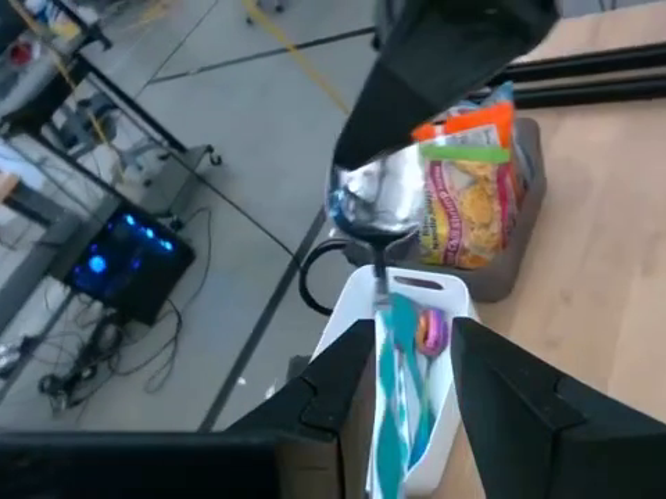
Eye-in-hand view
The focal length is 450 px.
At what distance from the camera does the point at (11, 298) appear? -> approximately 2.22 metres
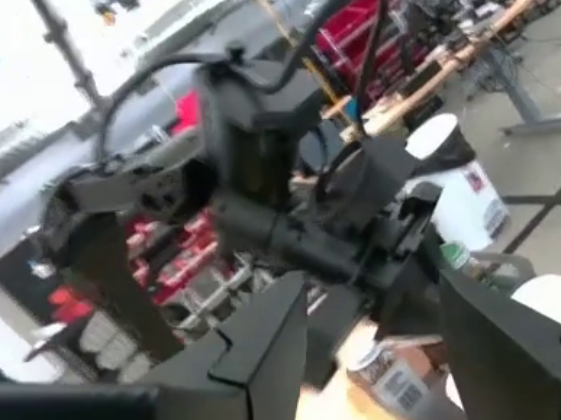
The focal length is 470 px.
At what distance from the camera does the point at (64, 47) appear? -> approximately 3.18 metres
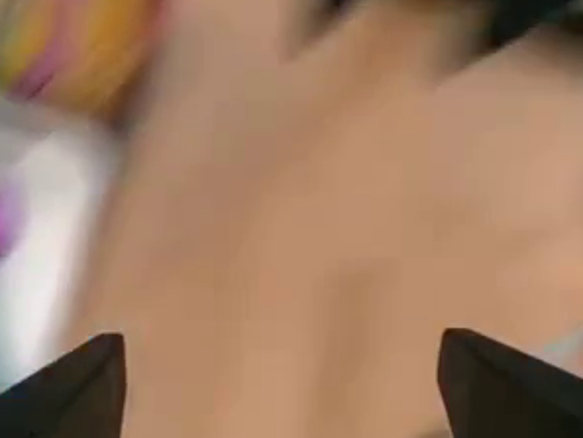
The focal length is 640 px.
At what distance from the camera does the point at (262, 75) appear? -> approximately 0.47 metres
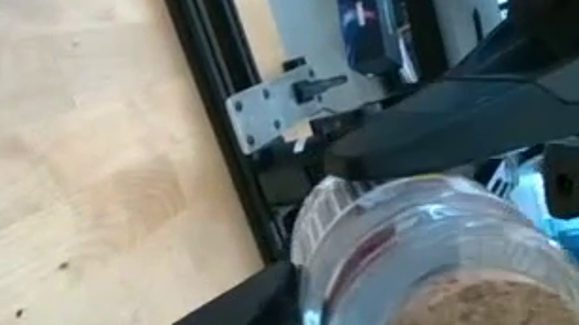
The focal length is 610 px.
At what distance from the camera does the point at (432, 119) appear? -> approximately 0.10 metres
